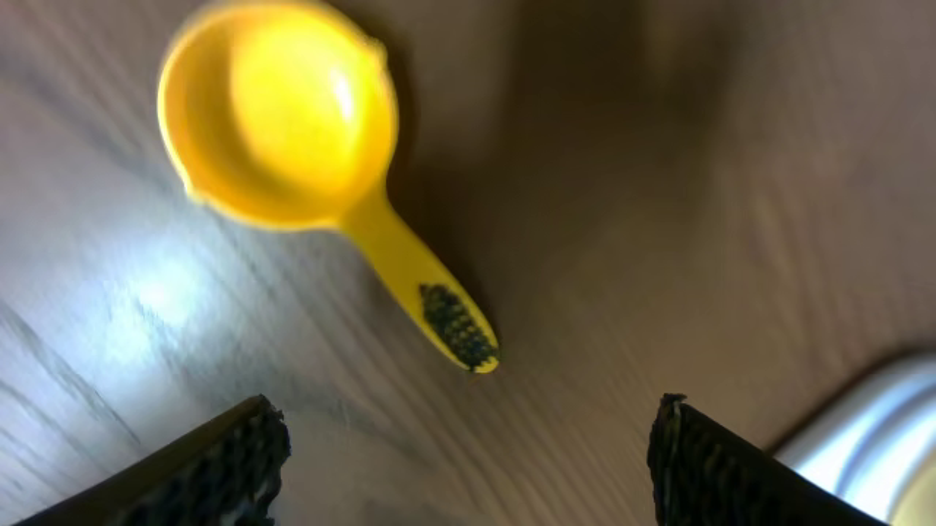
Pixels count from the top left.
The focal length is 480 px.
Work out how the tool tip must move in its own frame to touch the scoop located at (x=278, y=97).
Answer: To get to the scoop located at (x=278, y=97): 68 millimeters left, 51 millimeters up and 106 millimeters forward.
